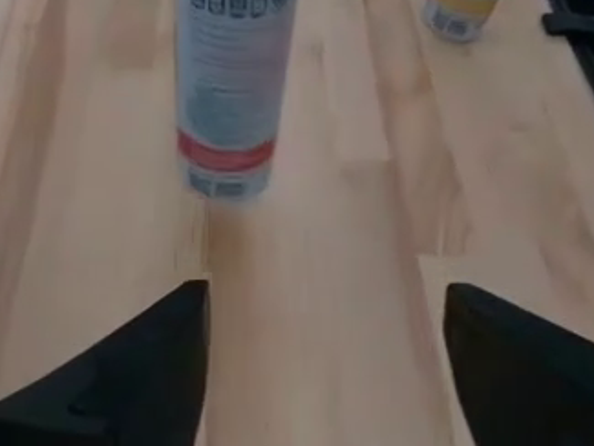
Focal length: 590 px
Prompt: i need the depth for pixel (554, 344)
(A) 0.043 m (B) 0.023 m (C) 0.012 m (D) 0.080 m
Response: (D)

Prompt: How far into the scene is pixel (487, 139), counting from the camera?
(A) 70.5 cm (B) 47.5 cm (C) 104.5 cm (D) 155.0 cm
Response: (B)

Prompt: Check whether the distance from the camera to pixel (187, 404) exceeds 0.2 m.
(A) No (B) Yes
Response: (A)

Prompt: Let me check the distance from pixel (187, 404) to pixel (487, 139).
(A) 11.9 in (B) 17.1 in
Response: (B)

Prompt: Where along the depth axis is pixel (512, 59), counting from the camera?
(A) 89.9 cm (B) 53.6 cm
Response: (B)

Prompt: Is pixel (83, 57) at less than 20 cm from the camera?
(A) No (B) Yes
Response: (A)

